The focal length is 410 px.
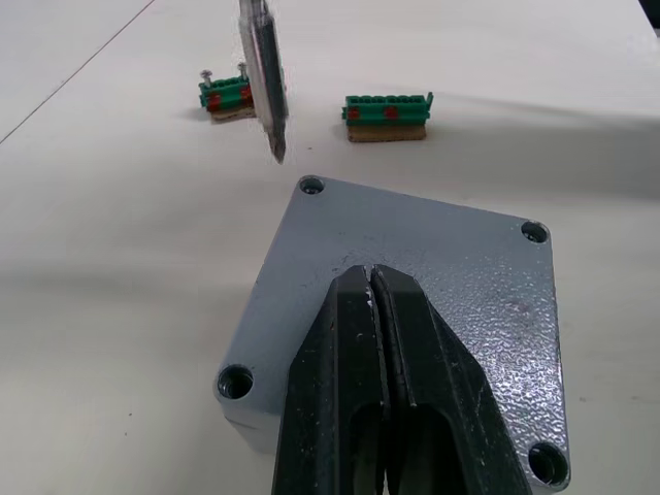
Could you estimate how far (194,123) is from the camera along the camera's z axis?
0.226 metres

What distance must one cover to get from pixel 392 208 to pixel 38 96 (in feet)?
0.749

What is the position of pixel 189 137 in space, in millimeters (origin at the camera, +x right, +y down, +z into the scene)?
(-76, -58, 218)

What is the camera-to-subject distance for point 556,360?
0.094 metres

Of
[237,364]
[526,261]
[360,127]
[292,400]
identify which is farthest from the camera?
[360,127]

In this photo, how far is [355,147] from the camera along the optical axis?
0.224 m

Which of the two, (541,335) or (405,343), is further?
(541,335)

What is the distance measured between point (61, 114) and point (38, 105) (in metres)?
0.017

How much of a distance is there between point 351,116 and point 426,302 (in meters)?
0.160

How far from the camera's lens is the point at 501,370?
92 millimetres

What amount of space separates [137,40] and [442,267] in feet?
0.895

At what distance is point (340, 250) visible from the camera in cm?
11.2

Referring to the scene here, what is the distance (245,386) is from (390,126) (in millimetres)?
178

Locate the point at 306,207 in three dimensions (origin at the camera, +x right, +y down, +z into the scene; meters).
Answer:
(-0.007, -0.011, 0.121)

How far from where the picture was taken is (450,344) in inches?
2.80

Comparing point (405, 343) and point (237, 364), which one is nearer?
point (405, 343)

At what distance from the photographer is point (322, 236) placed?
0.115 m

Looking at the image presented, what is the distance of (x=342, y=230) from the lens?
0.383 feet

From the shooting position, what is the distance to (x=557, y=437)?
3.26 inches

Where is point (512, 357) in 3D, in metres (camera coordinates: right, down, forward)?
(0.042, 0.026, 0.094)

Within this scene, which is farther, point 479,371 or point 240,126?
point 240,126

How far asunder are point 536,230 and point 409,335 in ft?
0.239

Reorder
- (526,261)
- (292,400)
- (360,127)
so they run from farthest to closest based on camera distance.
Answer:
(360,127) → (526,261) → (292,400)
